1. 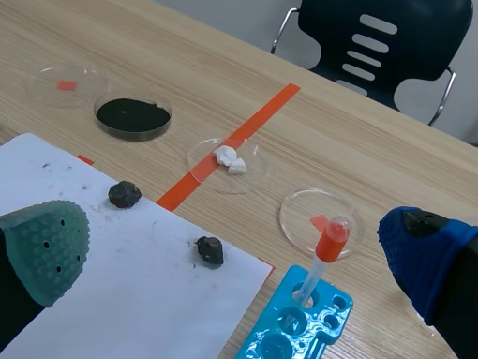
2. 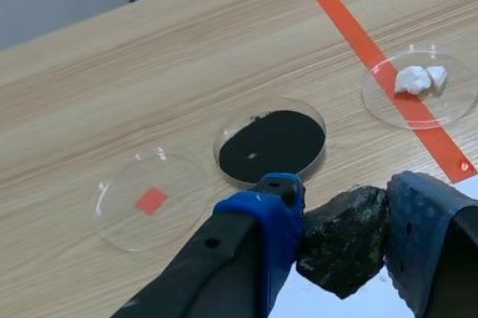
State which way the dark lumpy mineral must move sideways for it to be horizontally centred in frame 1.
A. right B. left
A
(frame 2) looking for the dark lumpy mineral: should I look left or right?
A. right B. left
A
